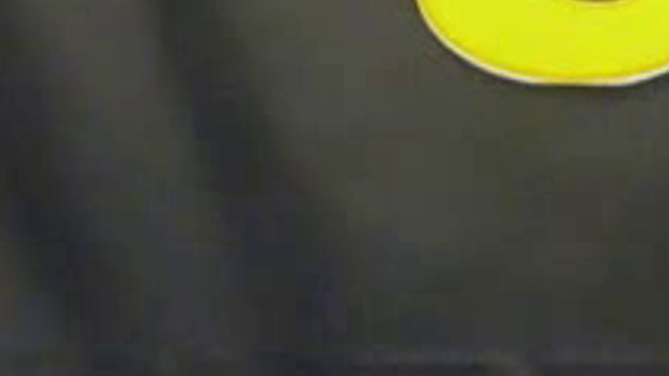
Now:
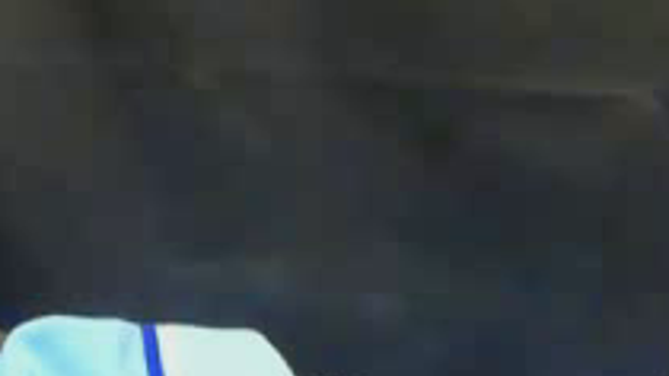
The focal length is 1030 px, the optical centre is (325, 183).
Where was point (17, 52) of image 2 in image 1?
[19, 334]
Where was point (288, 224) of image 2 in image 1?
out of view
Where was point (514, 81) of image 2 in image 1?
[412, 353]
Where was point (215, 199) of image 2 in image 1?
out of view
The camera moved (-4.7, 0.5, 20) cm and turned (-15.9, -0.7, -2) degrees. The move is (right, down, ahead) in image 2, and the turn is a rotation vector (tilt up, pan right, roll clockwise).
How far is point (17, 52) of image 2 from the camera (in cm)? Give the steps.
In image 1: (19, 334)
Lens distortion: too large to triangulate
Estimated depth ≈ 76.1 cm
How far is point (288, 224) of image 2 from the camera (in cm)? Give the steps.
In image 1: out of view, so can't triangulate
Estimated depth ≈ 79.8 cm
